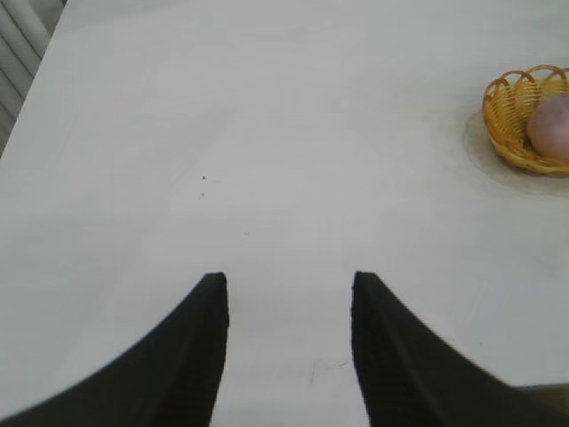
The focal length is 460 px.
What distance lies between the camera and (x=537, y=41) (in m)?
0.529

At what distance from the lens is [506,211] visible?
1.293 ft

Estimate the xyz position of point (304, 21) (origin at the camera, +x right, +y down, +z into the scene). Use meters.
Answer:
(0.018, -0.223, 0.571)

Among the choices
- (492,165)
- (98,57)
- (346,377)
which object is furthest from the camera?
(98,57)

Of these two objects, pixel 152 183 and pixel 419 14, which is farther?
pixel 419 14

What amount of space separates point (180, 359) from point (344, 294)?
0.940ft

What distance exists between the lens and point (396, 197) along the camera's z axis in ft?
1.335

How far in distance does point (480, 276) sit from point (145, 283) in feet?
0.870

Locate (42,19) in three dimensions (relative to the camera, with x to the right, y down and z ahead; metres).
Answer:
(-0.329, -0.243, 0.616)

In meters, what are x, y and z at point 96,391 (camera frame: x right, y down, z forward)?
(-0.029, 0.028, 0.069)

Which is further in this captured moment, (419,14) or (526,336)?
(419,14)

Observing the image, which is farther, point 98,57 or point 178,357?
point 98,57

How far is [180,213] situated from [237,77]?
18.7 centimetres

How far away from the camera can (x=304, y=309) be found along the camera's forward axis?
0.350 meters

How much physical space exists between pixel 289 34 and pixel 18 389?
44.9cm

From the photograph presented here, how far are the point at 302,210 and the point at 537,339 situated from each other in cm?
20.2

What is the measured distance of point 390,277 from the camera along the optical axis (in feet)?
1.189

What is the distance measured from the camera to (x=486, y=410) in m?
0.065

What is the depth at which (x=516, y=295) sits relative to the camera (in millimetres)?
350

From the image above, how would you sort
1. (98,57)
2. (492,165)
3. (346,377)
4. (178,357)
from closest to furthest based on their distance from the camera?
(178,357), (346,377), (492,165), (98,57)

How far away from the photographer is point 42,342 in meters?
0.347

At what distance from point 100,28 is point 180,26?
0.333ft

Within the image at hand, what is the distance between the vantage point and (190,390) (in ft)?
0.272
